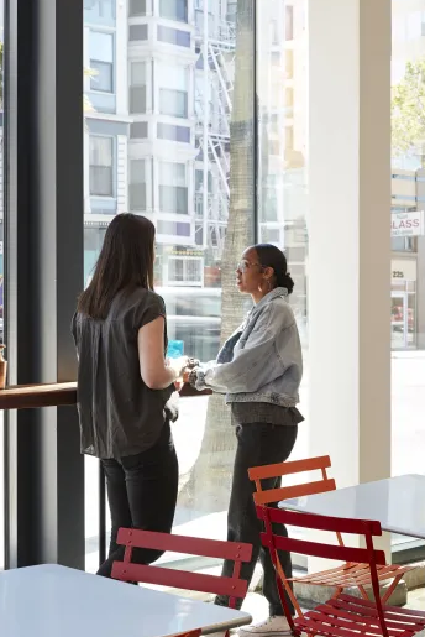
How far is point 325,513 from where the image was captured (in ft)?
13.1

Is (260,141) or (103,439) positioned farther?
(260,141)

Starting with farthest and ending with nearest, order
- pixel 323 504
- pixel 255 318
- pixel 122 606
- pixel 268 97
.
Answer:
pixel 268 97 > pixel 255 318 > pixel 323 504 > pixel 122 606

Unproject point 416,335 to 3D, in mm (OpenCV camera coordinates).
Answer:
(1265, 107, 6780)

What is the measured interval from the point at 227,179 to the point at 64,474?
204cm

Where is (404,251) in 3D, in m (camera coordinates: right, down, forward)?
(1.18, -0.41, 6.76)

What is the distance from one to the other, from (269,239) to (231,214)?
323mm

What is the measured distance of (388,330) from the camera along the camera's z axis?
225 inches

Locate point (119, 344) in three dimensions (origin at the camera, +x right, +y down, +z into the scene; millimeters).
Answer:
(-392, 109, 4621)

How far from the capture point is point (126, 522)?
4807 mm

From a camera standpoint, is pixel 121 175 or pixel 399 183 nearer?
pixel 121 175

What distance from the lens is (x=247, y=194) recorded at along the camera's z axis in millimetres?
6386

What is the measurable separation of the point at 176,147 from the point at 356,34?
1.15 metres

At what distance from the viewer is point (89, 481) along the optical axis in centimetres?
548

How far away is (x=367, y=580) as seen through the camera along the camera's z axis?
446 centimetres

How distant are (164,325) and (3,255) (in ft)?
3.42

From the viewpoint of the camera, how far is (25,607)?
2.92m

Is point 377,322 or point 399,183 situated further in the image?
point 399,183

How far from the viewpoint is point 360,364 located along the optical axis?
557 cm

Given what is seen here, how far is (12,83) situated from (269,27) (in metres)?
1.83

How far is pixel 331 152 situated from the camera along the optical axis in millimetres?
5690

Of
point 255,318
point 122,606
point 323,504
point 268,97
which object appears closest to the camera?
point 122,606

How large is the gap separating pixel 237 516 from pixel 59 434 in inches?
36.4
